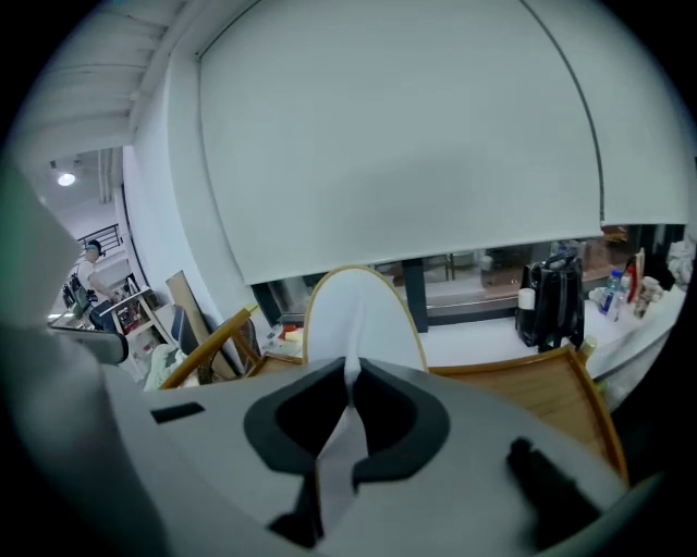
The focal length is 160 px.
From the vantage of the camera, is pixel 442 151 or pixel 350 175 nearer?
pixel 442 151

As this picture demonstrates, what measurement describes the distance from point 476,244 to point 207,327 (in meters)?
1.527

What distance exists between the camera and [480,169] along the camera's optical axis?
1.155 feet

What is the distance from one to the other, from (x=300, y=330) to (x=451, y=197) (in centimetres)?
98.5

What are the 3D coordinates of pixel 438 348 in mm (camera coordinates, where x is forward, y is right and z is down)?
(584, 346, 288)

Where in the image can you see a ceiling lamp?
[69,177]

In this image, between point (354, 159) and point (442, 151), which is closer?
point (442, 151)

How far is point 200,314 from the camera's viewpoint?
2.824ft

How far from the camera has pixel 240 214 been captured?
68.6cm

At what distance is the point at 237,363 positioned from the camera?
0.947 metres

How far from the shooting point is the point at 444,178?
0.401m

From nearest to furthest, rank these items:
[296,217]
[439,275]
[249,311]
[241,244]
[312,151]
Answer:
[249,311]
[312,151]
[296,217]
[241,244]
[439,275]

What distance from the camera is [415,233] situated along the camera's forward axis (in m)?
0.492

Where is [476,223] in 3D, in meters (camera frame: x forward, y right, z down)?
(0.418, 0.381, -0.164)

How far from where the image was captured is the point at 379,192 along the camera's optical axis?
476 mm

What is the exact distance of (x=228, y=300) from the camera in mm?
780

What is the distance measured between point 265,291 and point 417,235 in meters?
0.960

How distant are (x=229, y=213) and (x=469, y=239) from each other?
1064mm
